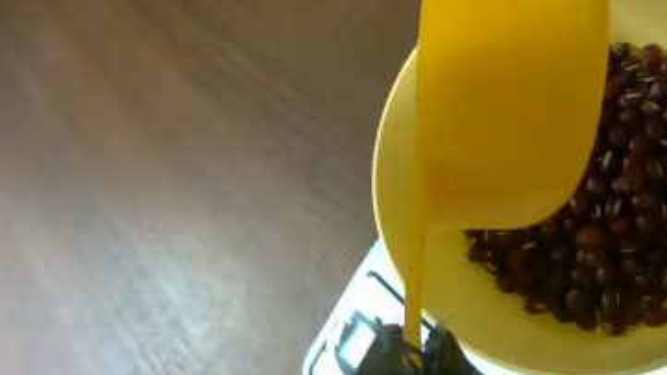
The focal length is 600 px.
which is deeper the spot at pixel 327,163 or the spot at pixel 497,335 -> the spot at pixel 327,163
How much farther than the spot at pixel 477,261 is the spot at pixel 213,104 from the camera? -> 18.8 centimetres
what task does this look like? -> probably scooping beans from a bowl
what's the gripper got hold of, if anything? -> the thin handle of a yellow utensil
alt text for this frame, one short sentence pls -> A yellow utensil is held over a pale yellow bowl of dark reddish-brown beans on a wooden surface.
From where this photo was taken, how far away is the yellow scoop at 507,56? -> 10.1 centimetres
